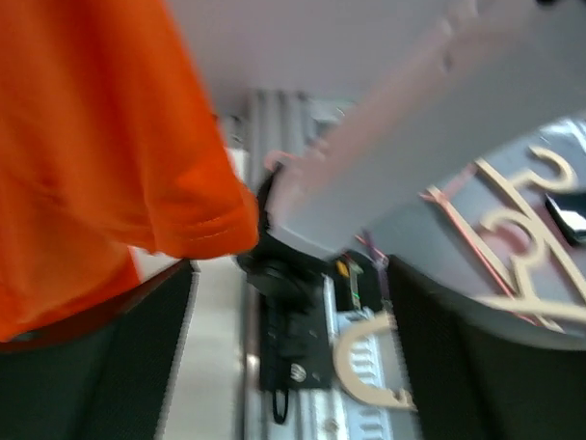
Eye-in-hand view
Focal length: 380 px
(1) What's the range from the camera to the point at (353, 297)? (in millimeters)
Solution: About 401mm from the camera.
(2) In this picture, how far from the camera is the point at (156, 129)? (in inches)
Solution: Estimated at 5.4in.
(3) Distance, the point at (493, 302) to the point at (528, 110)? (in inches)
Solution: Roughly 12.5in.
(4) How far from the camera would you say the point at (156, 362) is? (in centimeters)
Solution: 11.2cm or so.
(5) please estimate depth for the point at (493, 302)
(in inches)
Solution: Roughly 15.7in from the viewpoint.
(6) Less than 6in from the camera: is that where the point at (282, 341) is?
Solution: no
